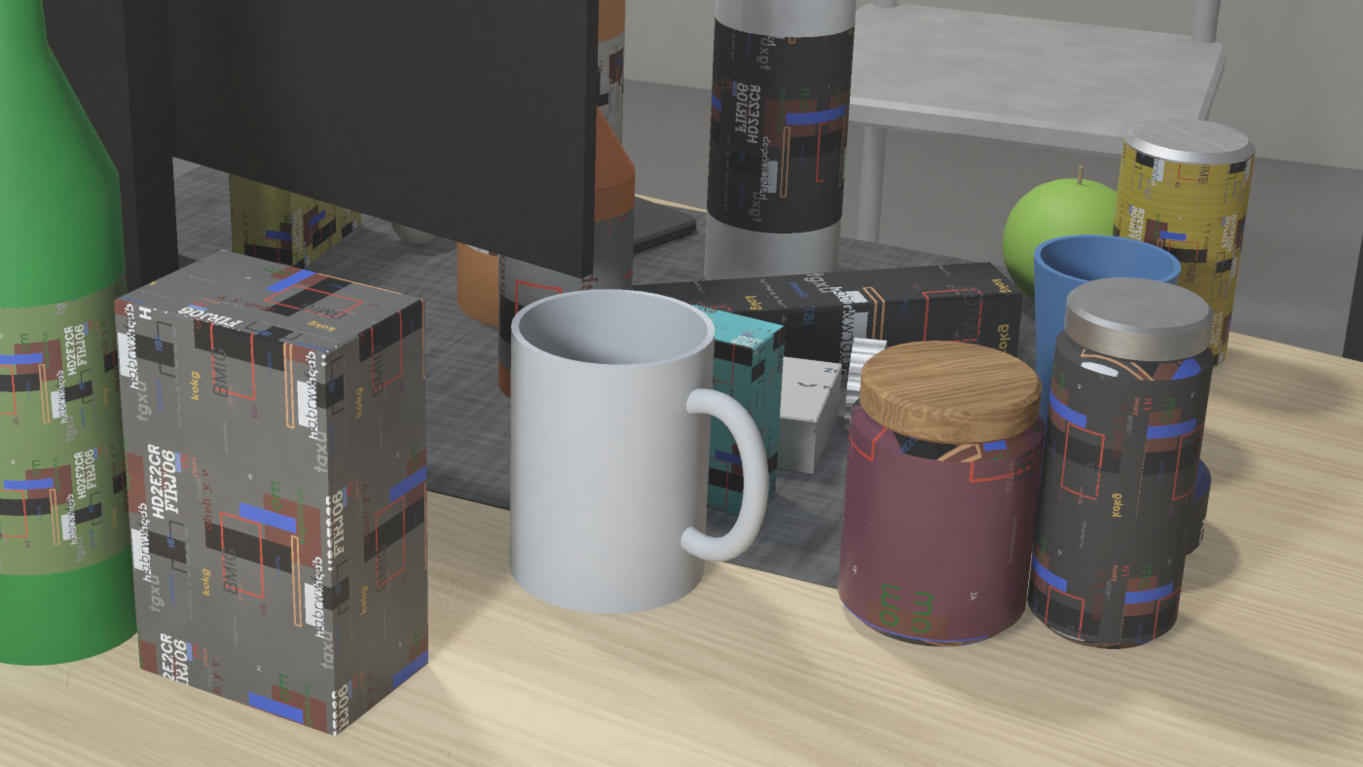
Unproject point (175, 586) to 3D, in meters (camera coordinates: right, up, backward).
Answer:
(-0.191, -0.077, -0.856)

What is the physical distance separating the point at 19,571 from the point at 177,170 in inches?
106.83

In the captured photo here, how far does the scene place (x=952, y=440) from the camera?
87.8 cm

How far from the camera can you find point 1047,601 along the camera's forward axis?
3.033 ft

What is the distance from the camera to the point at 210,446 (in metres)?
0.822

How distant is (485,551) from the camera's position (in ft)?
3.218

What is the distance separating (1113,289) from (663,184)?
2.643 metres

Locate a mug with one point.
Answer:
(619, 451)

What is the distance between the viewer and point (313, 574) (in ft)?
2.690

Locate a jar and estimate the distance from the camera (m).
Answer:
(940, 493), 0.884 m

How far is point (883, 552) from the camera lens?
90.5 cm

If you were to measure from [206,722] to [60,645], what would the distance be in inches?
2.95

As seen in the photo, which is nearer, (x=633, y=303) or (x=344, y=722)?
(x=344, y=722)

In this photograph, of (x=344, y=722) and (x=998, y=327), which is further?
(x=998, y=327)

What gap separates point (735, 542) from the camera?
0.918m

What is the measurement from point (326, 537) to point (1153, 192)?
0.516m

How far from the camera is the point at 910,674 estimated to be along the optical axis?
2.954 feet

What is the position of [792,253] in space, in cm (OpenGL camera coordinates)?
(6.1, 7.1, -124.7)

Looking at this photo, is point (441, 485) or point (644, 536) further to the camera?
point (441, 485)
